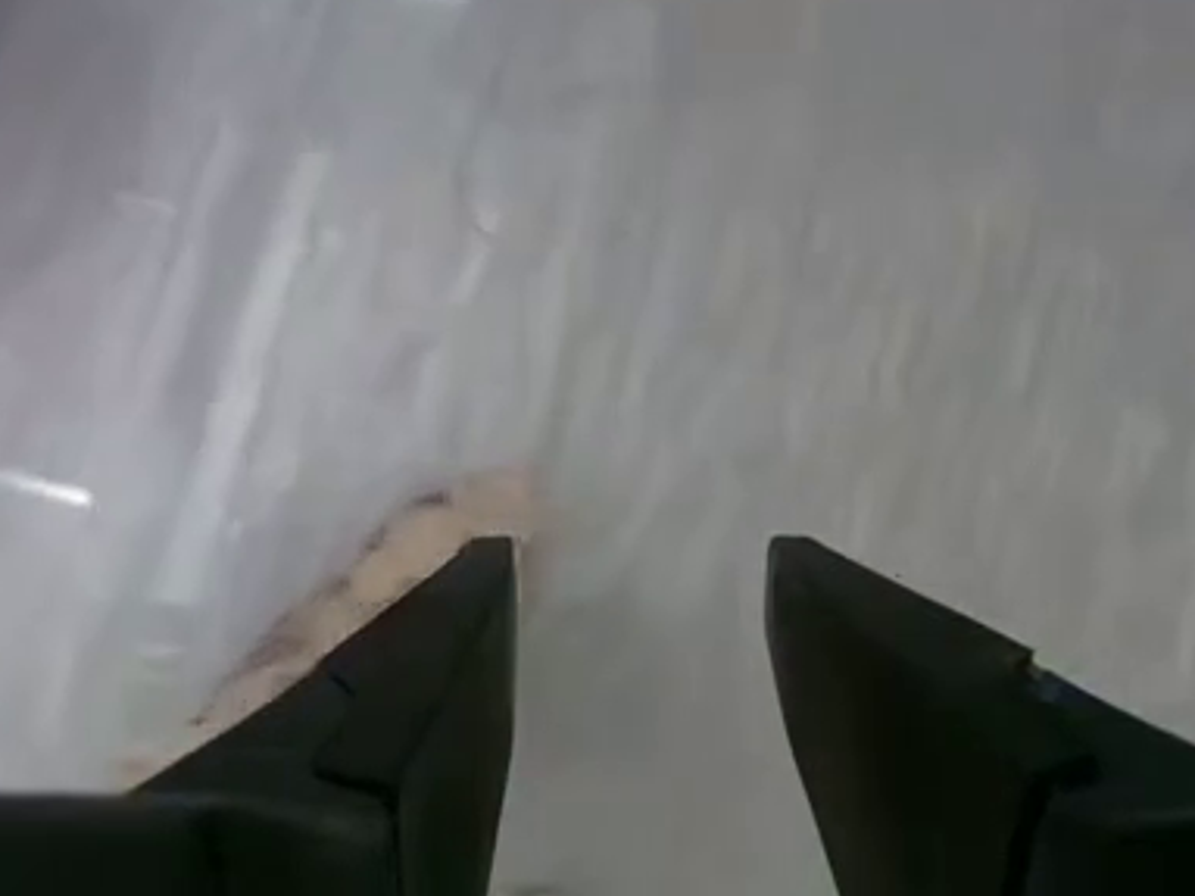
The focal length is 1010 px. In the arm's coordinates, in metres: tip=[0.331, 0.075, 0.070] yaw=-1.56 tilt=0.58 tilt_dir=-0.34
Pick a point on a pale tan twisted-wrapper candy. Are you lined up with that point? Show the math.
Pale tan twisted-wrapper candy: at (366, 579)
Where the gripper would land: (523, 609)
Offset right in the image ≈ -0.027 m
Offset up in the image ≈ 0.005 m
Image right, in the arm's axes = (cos(yaw), sin(yaw)) = (cos(-1.56), sin(-1.56)) = (0.011, -1.000)
Image up, in the arm's axes = (-sin(yaw), cos(yaw)) = (1.000, 0.011)
Move = offset right * image right + offset up * image up = -0.027 * (0.011, -1.000) + 0.005 * (1.000, 0.011) = (0.005, 0.027) m
Goal = tip + move = (0.331, 0.075) + (0.005, 0.027) = (0.336, 0.102) m
Length of the move = sqrt(0.005^2 + 0.027^2) = 0.027 m
Lined up (within 0.02 m)? 0.027 >= 0.02, so no
